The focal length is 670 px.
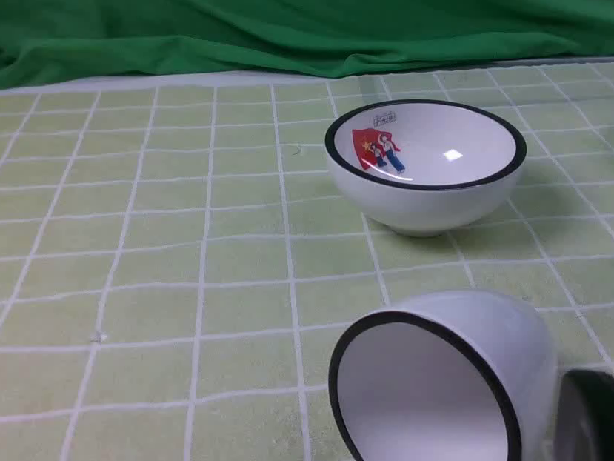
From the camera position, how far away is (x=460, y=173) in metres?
0.41

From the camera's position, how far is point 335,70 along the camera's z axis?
59.3 cm

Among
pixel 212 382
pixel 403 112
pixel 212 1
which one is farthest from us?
pixel 212 1

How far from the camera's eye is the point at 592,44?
615mm

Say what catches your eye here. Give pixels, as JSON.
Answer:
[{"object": "black-rimmed cup", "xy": [446, 397]}]

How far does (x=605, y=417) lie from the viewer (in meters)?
0.10

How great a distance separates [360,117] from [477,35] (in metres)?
0.25

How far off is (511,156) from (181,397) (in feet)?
0.72

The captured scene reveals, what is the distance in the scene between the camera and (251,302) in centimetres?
34.7

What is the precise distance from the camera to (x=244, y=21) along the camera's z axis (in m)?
0.60

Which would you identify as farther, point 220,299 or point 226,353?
point 220,299

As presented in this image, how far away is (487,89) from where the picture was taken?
561 millimetres

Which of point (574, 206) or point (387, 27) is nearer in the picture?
point (574, 206)

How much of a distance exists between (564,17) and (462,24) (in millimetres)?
92

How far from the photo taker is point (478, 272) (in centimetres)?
36.0

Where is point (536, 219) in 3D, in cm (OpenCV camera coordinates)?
(14.0, -0.7, 40.2)

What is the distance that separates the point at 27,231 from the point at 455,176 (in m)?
0.26

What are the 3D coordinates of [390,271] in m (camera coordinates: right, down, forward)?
(0.046, 0.023, 0.365)
